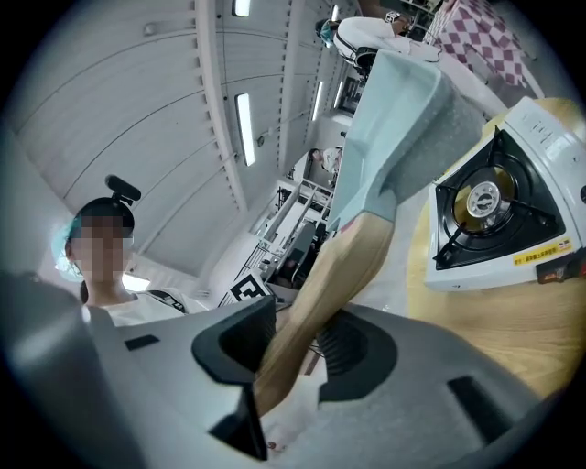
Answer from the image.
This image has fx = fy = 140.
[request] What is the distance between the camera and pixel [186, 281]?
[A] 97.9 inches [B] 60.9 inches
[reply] A
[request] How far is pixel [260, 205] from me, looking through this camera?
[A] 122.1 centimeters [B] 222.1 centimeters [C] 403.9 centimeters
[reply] C
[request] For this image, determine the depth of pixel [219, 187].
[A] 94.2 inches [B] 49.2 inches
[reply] A
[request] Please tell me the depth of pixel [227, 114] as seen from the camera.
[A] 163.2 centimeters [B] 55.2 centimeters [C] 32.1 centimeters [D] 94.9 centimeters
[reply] A
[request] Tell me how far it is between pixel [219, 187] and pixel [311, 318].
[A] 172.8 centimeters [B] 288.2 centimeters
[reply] B
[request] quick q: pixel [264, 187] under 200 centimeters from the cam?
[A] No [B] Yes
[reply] A
